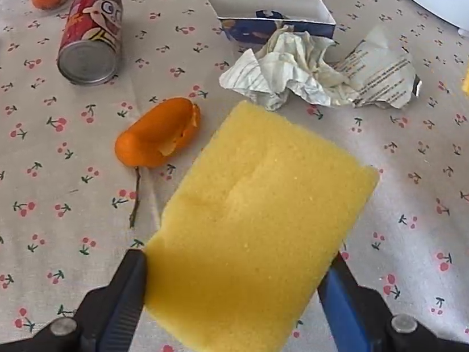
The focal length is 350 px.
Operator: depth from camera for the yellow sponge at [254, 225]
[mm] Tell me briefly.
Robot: From where the picture was taken, the yellow sponge at [254, 225] is about 113 millimetres away.
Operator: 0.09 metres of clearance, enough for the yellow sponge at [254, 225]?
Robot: yes
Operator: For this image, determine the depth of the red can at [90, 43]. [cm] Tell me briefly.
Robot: The z-distance from the camera to the red can at [90, 43] is 24 centimetres.
